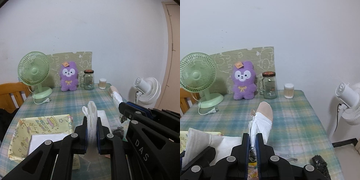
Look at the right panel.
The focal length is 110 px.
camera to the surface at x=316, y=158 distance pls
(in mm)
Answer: 228
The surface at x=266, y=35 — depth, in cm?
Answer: 60.8
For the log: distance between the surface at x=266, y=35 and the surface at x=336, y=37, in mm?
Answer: 472
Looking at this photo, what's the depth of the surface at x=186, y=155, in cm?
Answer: 7.6
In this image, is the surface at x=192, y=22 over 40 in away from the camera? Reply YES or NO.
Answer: NO
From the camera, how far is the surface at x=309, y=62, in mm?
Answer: 677
